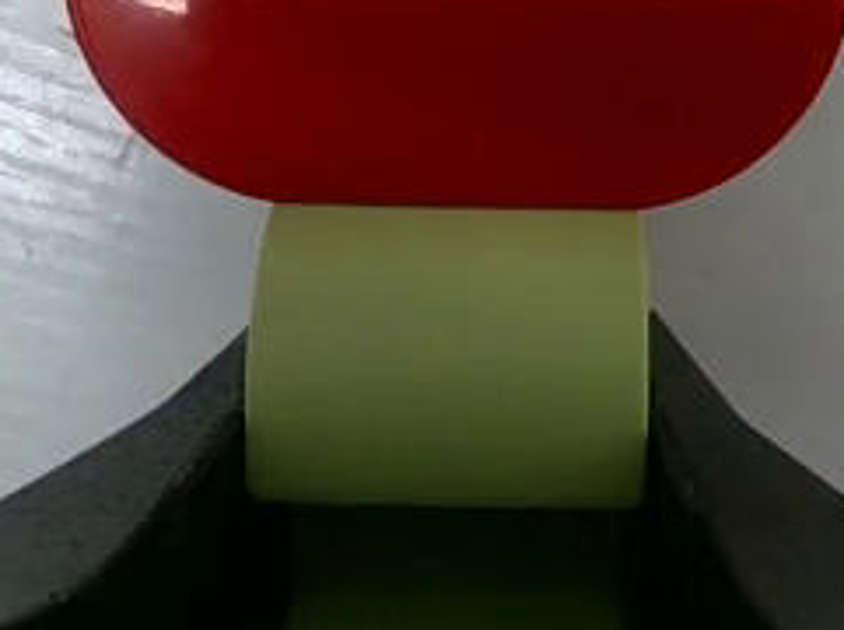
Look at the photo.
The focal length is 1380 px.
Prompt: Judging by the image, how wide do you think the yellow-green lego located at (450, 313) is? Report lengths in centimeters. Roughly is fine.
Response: about 3 cm

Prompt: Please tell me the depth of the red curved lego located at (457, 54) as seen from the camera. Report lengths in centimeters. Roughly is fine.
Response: about 11 cm

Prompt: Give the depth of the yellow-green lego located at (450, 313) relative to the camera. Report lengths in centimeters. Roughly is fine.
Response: about 11 cm

